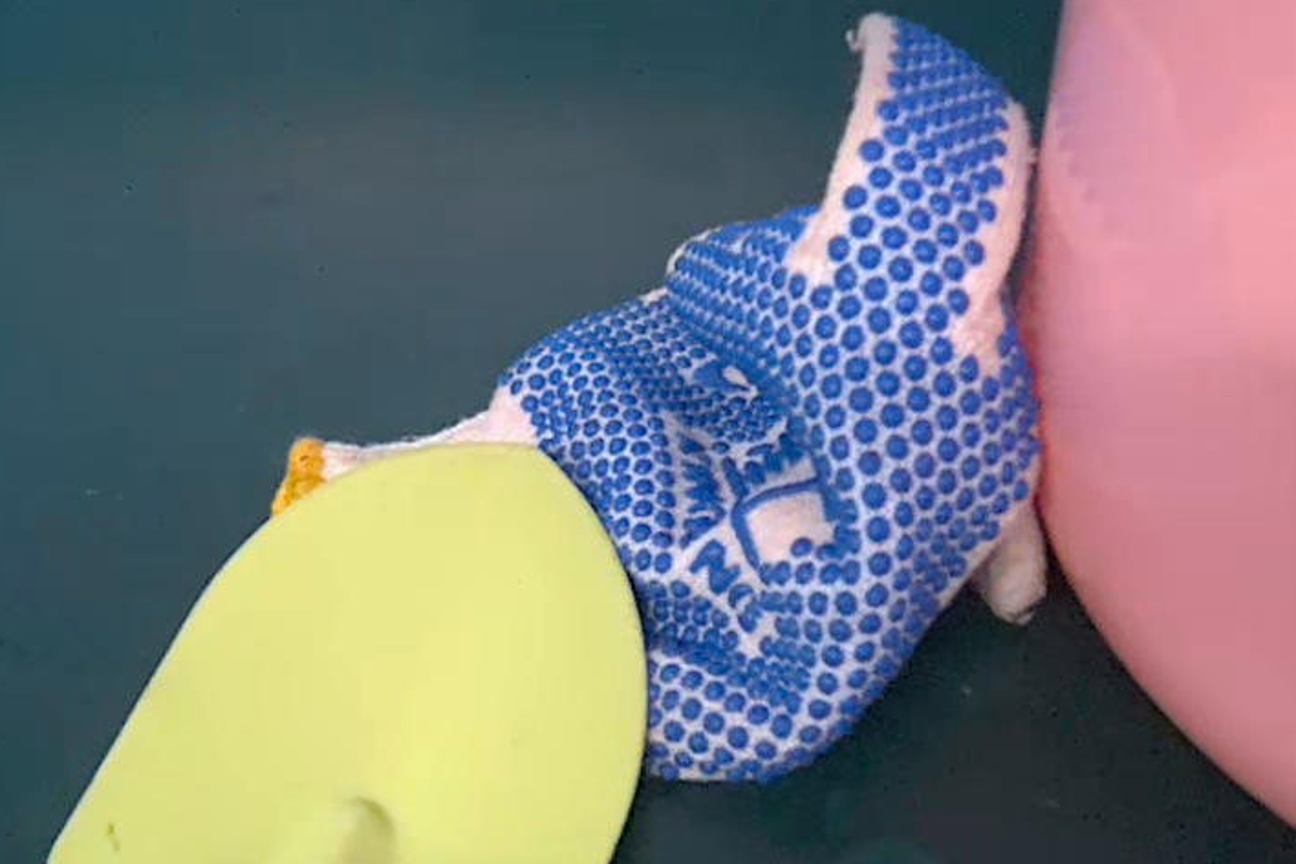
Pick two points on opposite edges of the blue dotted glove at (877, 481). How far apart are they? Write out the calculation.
Real size ≈ 7.9 cm
Edge pixels: (672, 265), (1004, 616)
Size in pixels = √((1004 − 672)² + (616 − 265)²) = 483 px
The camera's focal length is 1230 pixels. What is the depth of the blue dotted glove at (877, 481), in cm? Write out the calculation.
Distance = focal length × real size ÷ size in pixels = 1230 × 7.9 ÷ 483 = 20.1 cm
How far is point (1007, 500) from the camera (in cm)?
18.5
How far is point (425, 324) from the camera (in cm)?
26.9
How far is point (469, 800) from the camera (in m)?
0.182
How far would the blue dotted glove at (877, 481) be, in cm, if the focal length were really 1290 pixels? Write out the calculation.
Distance = focal length × real size ÷ size in pixels = 1290 × 7.9 ÷ 483 = 21.1 cm
